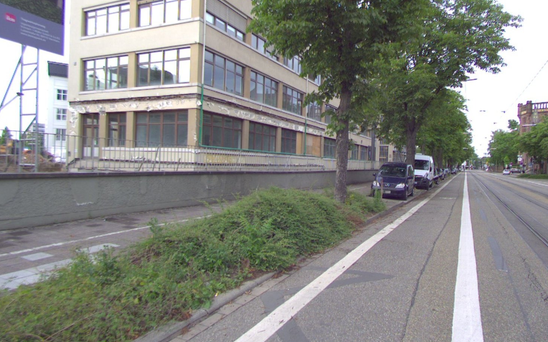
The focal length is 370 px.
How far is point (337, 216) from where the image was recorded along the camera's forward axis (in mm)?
8216

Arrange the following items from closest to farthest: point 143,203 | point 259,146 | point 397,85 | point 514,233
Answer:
1. point 514,233
2. point 143,203
3. point 397,85
4. point 259,146

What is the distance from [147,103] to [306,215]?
2247 cm

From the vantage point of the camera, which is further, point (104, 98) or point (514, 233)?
point (104, 98)

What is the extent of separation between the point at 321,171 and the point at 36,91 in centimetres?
1473

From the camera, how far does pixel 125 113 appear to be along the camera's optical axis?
28086 millimetres

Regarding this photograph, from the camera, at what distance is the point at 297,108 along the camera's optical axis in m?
40.7

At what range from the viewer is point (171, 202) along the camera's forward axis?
1036cm

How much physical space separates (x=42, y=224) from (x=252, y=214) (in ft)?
13.6

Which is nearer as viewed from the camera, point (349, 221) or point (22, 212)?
point (22, 212)

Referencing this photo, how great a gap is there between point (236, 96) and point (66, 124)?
14.1 meters

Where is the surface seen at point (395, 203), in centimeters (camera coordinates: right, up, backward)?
(474, -123, -1424)

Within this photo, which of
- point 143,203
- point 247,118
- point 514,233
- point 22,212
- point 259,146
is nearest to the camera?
point 22,212

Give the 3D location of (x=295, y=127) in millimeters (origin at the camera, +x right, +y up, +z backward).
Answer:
(2285, 4363, -38532)

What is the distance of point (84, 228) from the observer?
287 inches

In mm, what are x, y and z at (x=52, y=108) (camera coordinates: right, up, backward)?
(-45308, 12289, -79046)

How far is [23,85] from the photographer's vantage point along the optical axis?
8.01m

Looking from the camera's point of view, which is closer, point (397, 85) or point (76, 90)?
point (397, 85)

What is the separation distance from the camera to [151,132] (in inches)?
1167

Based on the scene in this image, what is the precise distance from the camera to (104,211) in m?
8.54

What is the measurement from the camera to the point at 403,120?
75.9 ft

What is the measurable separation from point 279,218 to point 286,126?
100 feet

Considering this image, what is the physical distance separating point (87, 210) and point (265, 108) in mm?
25417
